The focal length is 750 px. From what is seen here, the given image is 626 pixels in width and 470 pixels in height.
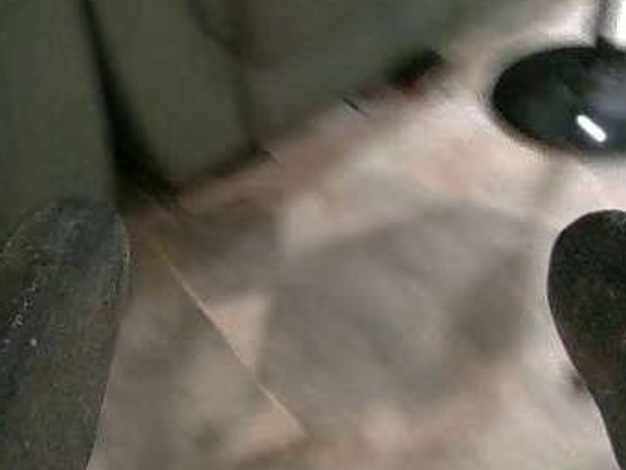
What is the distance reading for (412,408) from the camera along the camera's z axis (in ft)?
3.177

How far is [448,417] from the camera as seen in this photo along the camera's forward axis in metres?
0.955

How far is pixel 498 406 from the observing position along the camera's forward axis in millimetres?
961

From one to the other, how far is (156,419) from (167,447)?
44 mm

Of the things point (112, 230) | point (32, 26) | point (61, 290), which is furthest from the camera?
point (32, 26)

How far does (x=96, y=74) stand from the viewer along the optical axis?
99.9 cm

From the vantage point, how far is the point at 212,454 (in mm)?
941

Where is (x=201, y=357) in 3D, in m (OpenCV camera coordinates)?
(-0.156, 0.168, 1.046)

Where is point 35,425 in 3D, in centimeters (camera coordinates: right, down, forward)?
(-2.5, 1.7, 6.7)

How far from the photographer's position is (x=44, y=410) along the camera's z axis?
6.9cm

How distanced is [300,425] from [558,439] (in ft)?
1.031

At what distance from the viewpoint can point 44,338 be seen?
6.9cm

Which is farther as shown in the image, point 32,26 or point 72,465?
point 32,26

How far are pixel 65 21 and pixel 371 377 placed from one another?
608 millimetres

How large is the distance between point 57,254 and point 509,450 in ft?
3.014

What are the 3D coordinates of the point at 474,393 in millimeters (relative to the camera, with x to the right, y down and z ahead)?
(205, 201, 978)

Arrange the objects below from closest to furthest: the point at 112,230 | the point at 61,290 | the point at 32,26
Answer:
the point at 61,290
the point at 112,230
the point at 32,26

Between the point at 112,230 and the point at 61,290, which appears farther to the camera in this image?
the point at 112,230

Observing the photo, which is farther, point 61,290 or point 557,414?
point 557,414

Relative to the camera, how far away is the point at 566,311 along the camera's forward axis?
0.101 meters

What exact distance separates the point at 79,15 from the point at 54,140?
17.0cm

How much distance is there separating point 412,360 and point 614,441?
944 mm

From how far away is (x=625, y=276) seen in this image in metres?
0.087
